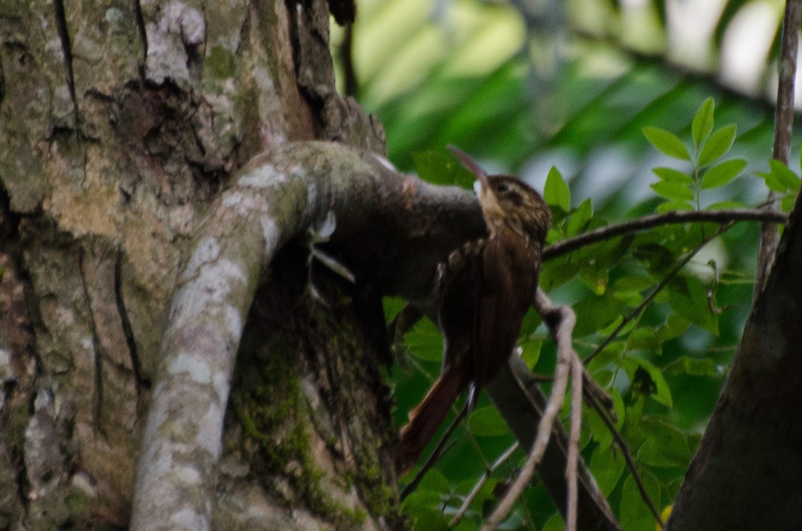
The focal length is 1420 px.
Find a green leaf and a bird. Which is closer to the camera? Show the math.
Green leaf: at (442, 169), depth ~ 75.1 cm
Bird: at (482, 299), depth ~ 90.6 cm
Compare the depths: 75.1 < 90.6
Answer: green leaf
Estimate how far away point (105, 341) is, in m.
0.54
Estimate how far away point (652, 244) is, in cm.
74.3
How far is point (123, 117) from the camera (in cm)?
57.4
